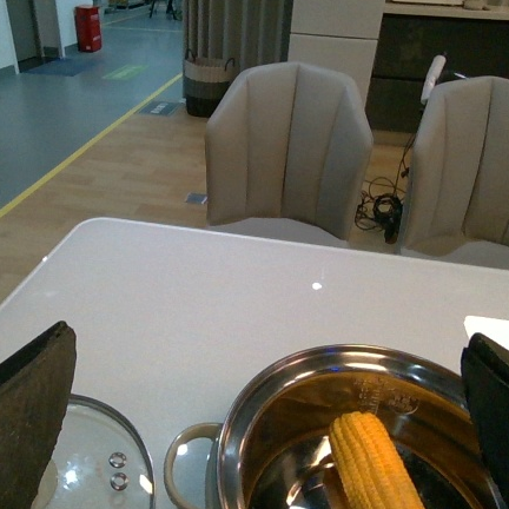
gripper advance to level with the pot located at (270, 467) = 16.4 centimetres
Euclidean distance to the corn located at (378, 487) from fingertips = 31.1 centimetres
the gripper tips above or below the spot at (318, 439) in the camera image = above
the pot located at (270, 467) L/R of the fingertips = right
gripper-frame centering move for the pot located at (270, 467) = 3.0 centimetres right, then 28.1 centimetres down
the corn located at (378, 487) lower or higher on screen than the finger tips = lower
